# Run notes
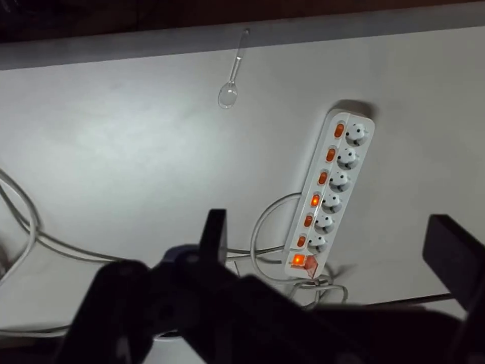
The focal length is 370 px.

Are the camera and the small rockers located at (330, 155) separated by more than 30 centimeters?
yes
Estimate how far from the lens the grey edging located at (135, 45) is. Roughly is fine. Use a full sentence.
The camera is separated from the grey edging located at (135, 45) by 55 centimeters.
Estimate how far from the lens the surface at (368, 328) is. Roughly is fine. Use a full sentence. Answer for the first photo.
The distance between the camera and the surface at (368, 328) comes out to 9 centimeters.
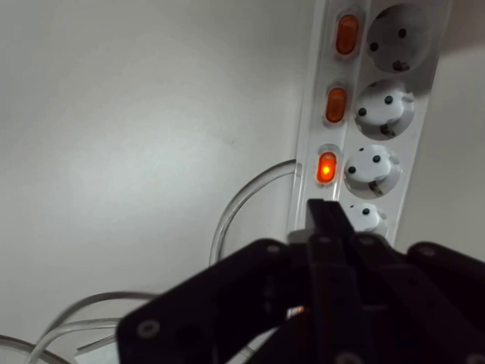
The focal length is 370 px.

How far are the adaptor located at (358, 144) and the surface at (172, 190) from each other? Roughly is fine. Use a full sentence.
Taking depth into account, the adaptor located at (358, 144) and the surface at (172, 190) are 15 centimeters apart.
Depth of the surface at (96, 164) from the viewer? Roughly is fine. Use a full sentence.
The surface at (96, 164) has a depth from the camera of 30 centimeters.
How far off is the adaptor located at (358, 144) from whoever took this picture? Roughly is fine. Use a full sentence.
The adaptor located at (358, 144) lies at roughly 24 centimeters from the camera.
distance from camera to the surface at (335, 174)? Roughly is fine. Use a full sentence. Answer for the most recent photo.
Along the camera's viewing axis, the surface at (335, 174) is 25 centimeters out.
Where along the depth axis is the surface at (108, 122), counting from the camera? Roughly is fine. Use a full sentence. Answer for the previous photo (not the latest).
The depth of the surface at (108, 122) is 60 centimeters.
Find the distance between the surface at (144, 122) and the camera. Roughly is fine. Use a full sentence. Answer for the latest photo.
The range from the camera to the surface at (144, 122) is 29 centimeters.
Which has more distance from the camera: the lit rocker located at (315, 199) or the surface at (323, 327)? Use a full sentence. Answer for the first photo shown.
Between the surface at (323, 327) and the lit rocker located at (315, 199), the greater distance from the camera belongs to the lit rocker located at (315, 199).
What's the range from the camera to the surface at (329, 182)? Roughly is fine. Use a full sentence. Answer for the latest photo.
The z-distance from the camera to the surface at (329, 182) is 25 centimeters.
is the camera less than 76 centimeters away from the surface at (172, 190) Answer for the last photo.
yes
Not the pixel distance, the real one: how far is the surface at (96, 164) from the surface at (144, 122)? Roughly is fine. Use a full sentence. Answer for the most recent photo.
Going straight from the surface at (96, 164) to the surface at (144, 122) covers 5 centimeters.
